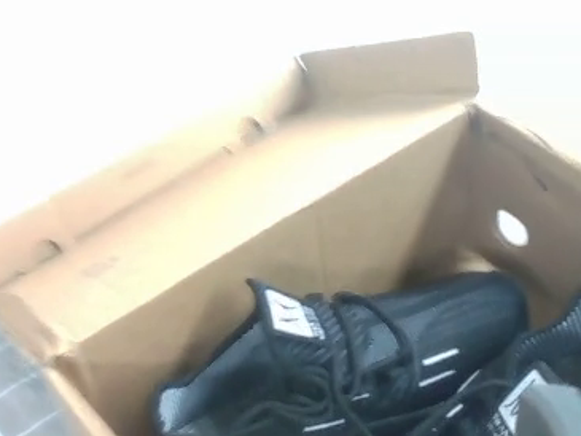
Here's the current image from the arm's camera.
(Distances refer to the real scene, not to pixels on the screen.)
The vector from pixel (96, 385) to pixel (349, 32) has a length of 0.397 meters.
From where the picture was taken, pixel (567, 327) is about 0.527 meters away.
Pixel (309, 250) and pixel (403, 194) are 0.076 meters apart.
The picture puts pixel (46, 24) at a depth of 0.602 meters.
